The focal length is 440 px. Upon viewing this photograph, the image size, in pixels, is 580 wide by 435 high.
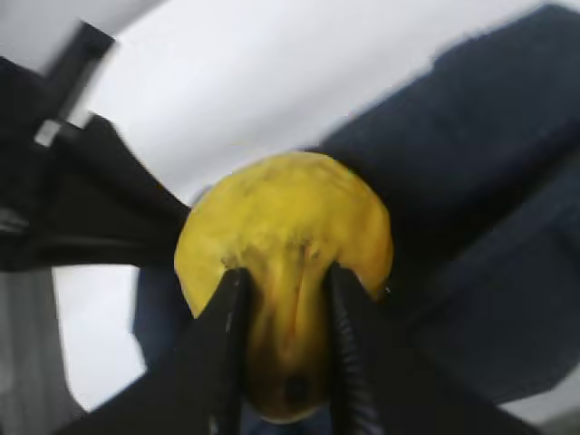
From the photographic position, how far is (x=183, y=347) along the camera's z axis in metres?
0.079

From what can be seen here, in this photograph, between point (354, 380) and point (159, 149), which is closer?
point (354, 380)

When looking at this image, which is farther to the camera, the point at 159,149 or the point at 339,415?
the point at 159,149

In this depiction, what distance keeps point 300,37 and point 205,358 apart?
417 millimetres

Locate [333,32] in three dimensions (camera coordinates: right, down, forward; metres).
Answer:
(0.041, -0.164, 0.432)

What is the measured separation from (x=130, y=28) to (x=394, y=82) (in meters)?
0.360

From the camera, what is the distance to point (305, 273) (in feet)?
0.349

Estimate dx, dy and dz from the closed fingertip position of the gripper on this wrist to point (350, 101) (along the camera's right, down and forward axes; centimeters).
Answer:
(5.3, -11.4, 27.4)

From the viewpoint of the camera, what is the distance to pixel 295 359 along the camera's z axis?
98 millimetres

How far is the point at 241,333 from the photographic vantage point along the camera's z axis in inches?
3.58

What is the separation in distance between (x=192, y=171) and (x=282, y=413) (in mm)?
353

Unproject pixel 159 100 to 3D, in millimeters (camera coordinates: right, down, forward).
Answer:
(-145, -110, 488)

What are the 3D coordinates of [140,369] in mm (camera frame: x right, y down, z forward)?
(-126, 140, 374)

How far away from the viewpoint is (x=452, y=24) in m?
0.390

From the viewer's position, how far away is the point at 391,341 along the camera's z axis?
3.18 inches

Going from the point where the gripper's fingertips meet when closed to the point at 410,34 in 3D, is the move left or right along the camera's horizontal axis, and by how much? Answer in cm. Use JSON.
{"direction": "right", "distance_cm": 10.7}

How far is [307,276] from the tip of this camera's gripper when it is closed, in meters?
0.017

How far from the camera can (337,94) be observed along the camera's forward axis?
404 mm

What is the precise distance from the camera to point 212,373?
7.0cm

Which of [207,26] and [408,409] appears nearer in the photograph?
[408,409]

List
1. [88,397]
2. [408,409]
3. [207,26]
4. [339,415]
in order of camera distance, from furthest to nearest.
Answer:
[207,26] > [88,397] > [339,415] > [408,409]

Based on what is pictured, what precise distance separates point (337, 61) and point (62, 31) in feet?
1.309

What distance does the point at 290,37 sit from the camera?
1.478 ft

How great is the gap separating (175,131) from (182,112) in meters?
0.023

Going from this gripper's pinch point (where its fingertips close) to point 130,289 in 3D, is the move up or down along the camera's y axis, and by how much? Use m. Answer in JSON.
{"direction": "down", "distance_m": 0.056}

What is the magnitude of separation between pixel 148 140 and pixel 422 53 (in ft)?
0.932

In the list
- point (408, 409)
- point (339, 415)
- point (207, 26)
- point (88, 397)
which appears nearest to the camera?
point (408, 409)
